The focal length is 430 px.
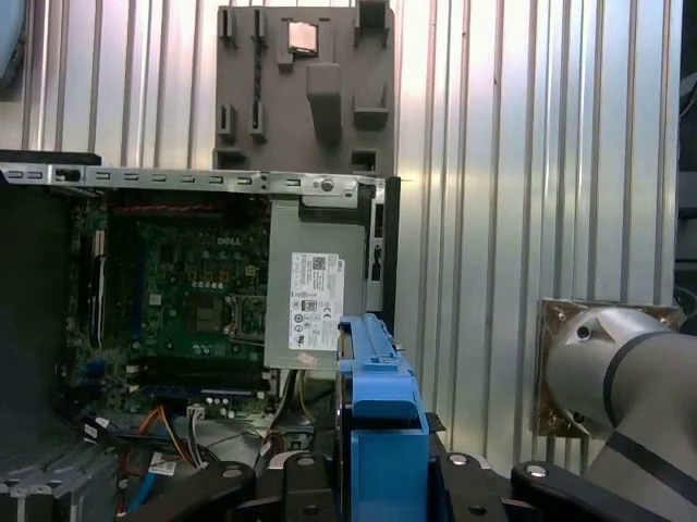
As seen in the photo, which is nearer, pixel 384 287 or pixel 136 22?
pixel 384 287

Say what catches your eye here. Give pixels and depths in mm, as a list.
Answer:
- disk (376,375): 126 mm

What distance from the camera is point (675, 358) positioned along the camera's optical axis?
35.2 cm

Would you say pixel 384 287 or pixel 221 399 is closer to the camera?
pixel 384 287

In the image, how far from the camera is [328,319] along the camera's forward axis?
1.136 feet

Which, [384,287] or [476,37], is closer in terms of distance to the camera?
[384,287]

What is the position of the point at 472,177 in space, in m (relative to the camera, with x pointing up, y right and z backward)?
(0.106, 0.148, -0.509)

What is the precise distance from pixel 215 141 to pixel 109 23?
19.6 cm

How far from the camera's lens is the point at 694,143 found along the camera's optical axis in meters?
1.02

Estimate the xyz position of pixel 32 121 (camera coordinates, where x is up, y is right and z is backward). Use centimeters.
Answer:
(17.5, -37.6, -51.0)

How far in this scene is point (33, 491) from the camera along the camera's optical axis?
34.4 cm

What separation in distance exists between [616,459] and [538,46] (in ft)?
1.48

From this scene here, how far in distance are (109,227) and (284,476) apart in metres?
0.39

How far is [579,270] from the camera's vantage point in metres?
0.51

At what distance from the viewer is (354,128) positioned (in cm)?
50.1

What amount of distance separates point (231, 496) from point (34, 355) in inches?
17.35

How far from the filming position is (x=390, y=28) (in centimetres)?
50.1

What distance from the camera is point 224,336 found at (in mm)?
486
